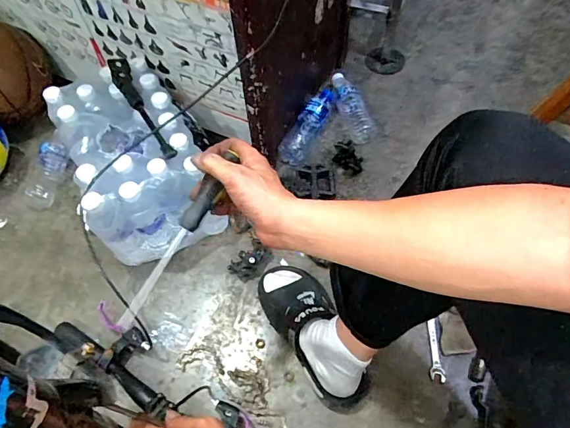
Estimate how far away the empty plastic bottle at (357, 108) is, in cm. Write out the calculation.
Endpoints: (336, 72), (367, 141)
Physical span ≈ 19.2 cm
Apparent span = √((367 - 336)² + (141 - 72)²) = 76 px
Focal length ≈ 410 px
Depth = focal length × physical span / apparent span = 410 × 19.2 / 76 = 103.6 cm
